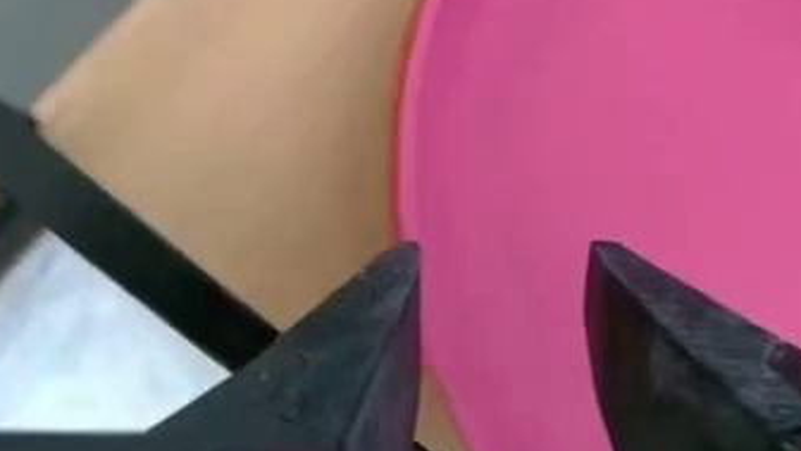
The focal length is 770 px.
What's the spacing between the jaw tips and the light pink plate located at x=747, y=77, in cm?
Around 12.9cm

